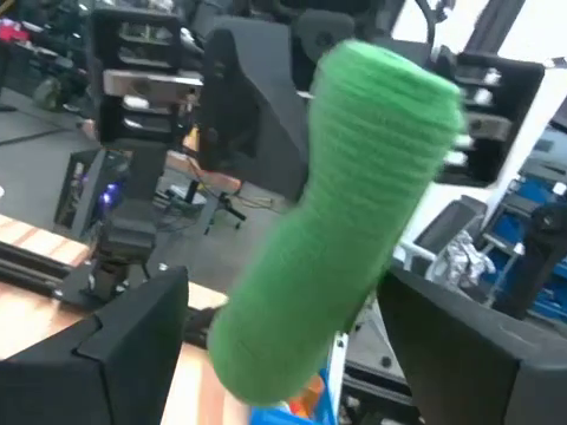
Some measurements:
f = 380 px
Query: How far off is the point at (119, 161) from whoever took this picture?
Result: 209.9 cm
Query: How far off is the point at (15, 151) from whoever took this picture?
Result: 315.2 cm
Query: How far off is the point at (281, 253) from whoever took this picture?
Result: 9.8 cm
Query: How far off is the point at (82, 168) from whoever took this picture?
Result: 234.0 cm
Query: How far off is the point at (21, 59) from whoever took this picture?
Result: 387.2 cm
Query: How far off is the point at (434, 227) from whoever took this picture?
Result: 290.8 cm
